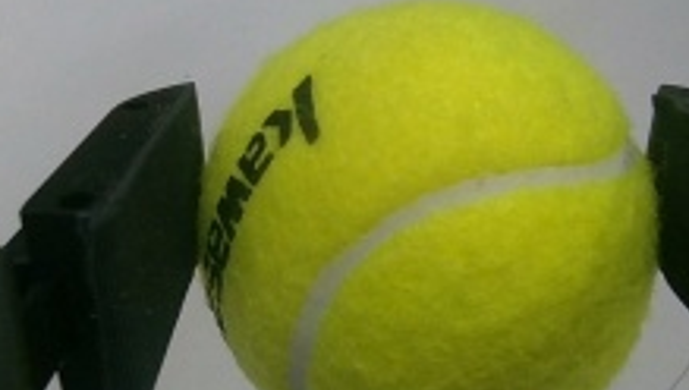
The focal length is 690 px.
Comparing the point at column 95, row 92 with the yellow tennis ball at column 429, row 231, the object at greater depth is the point at column 95, row 92.
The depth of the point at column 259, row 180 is 7.3 centimeters.
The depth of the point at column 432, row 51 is 7.2 centimeters.
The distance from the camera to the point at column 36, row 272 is 7.7 centimeters.
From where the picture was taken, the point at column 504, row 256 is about 6.7 centimeters away.
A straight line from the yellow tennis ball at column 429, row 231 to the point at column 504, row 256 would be 0.8 centimeters long.
